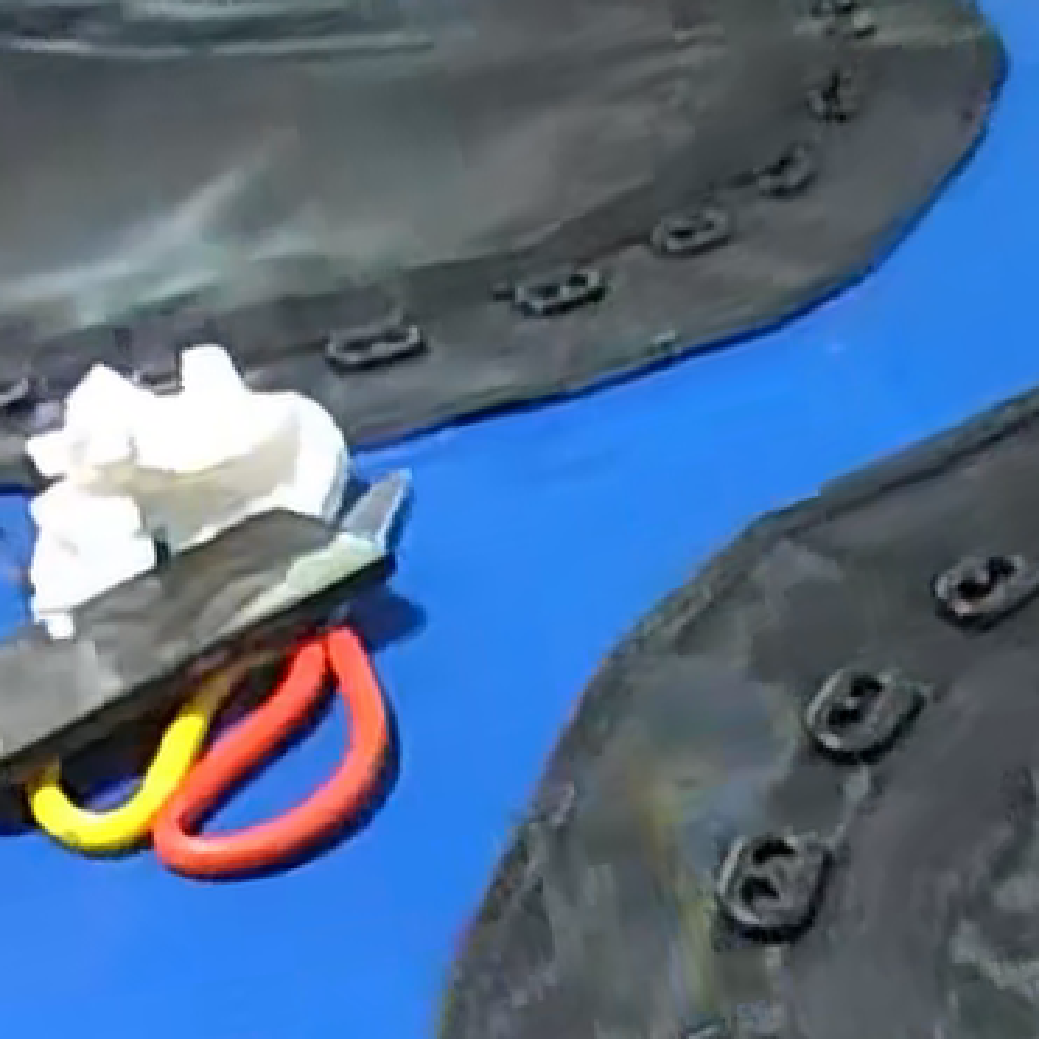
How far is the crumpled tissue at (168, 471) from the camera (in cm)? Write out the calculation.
Edges: (28, 572), (345, 436)
Physical size ≈ 12.3 cm
Size in the image = √((345 − 28)² + (572 − 436)²) = 345 px
Focal length ≈ 2010 px
Distance from the camera = focal length × physical size / size in the image = 2010 × 12.3 / 345 = 71.7 cm
